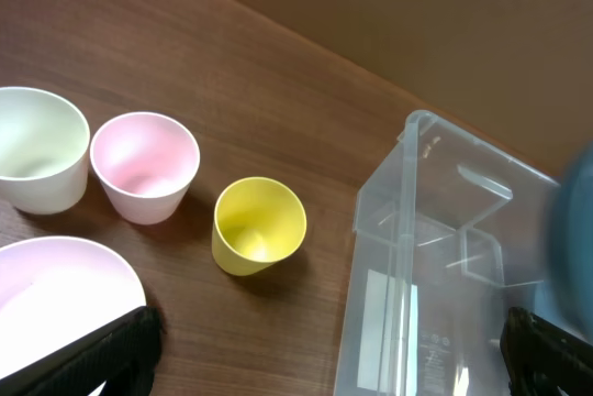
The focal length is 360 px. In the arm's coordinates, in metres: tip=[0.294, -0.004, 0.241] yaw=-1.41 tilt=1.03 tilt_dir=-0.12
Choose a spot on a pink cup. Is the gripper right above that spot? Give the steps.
Pink cup: at (146, 157)
Going straight down, the gripper lands at: (201, 374)
Error right in the picture: about -0.085 m
Error up in the picture: about 0.175 m
Picture right, in the arm's axes = (cos(yaw), sin(yaw)) = (cos(-1.41), sin(-1.41)) = (0.160, -0.987)
Picture up, in the arm's axes = (-sin(yaw), cos(yaw)) = (0.987, 0.160)
Move = error right * picture right + error up * picture up = -0.085 * (0.160, -0.987) + 0.175 * (0.987, 0.160) = (0.159, 0.112) m
Target = tip + move = (0.294, -0.004) + (0.159, 0.112) = (0.453, 0.108) m
Length of the move = sqrt(0.159^2 + 0.112^2) = 0.194 m
Lined up (within 0.02 m)? 0.194 >= 0.02, so no
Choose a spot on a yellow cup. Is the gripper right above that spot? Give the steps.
Yellow cup: at (260, 213)
Going straight down, the gripper lands at: (201, 374)
Error right in the picture: about 0.026 m
Error up in the picture: about 0.140 m
Picture right, in the arm's axes = (cos(yaw), sin(yaw)) = (cos(-1.41), sin(-1.41)) = (0.160, -0.987)
Picture up, in the arm's axes = (-sin(yaw), cos(yaw)) = (0.987, 0.160)
Move = error right * picture right + error up * picture up = 0.026 * (0.160, -0.987) + 0.140 * (0.987, 0.160) = (0.142, -0.003) m
Target = tip + move = (0.294, -0.004) + (0.142, -0.003) = (0.436, -0.007) m
Length of the move = sqrt(0.142^2 + (-0.003)^2) = 0.142 m
Lined up (within 0.02 m)? 0.142 >= 0.02, so no
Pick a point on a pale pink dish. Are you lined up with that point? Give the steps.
Pale pink dish: at (60, 285)
Going straight down, the gripper lands at: (201, 374)
Error right in the picture: about -0.118 m
Error up in the picture: about 0.058 m
Picture right, in the arm's axes = (cos(yaw), sin(yaw)) = (cos(-1.41), sin(-1.41)) = (0.160, -0.987)
Picture up, in the arm's axes = (-sin(yaw), cos(yaw)) = (0.987, 0.160)
Move = error right * picture right + error up * picture up = -0.118 * (0.160, -0.987) + 0.058 * (0.987, 0.160) = (0.038, 0.126) m
Target = tip + move = (0.294, -0.004) + (0.038, 0.126) = (0.332, 0.122) m
Length of the move = sqrt(0.038^2 + 0.126^2) = 0.132 m
Lined up (within 0.02 m)? 0.132 >= 0.02, so no
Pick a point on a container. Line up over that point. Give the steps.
Container: at (448, 265)
Going straight down, the gripper lands at: (201, 374)
Error right in the picture: about 0.289 m
Error up in the picture: about 0.139 m
Picture right, in the arm's axes = (cos(yaw), sin(yaw)) = (cos(-1.41), sin(-1.41)) = (0.160, -0.987)
Picture up, in the arm's axes = (-sin(yaw), cos(yaw)) = (0.987, 0.160)
Move = error right * picture right + error up * picture up = 0.289 * (0.160, -0.987) + 0.139 * (0.987, 0.160) = (0.183, -0.263) m
Target = tip + move = (0.294, -0.004) + (0.183, -0.263) = (0.477, -0.267) m
Length of the move = sqrt(0.183^2 + (-0.263)^2) = 0.320 m
Lined up before the move (within 0.02 m)? 0.320 >= 0.02, so no
